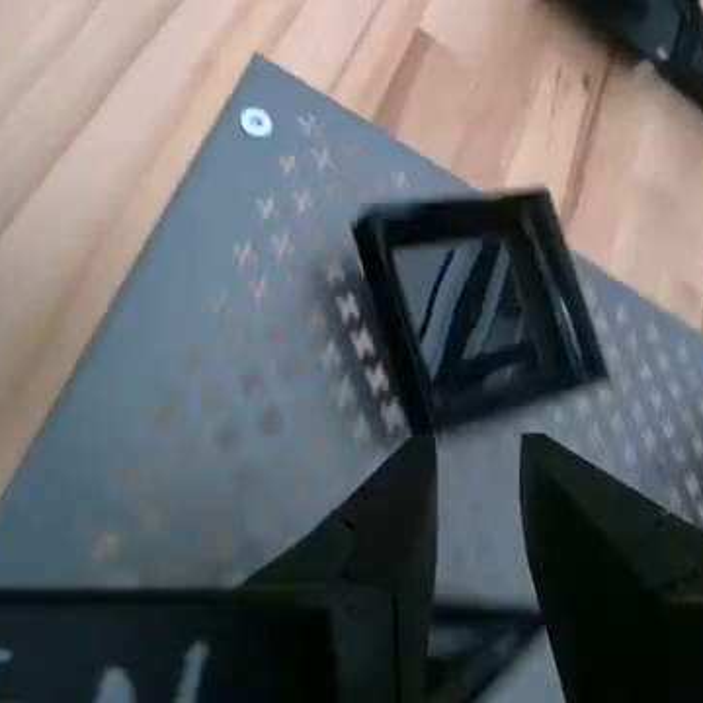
From the wrist camera's point of view, how high or low is the square black mini plate at column 479, row 315 relative to the gripper's aim, in mm? A rough figure will do. Say it as you would aloud.
Five millimetres up
From this vantage point, how far off is the square black mini plate at column 479, row 315, in mm? A rough figure will do. Say it as you would aloud.
One hundred eighty-one millimetres
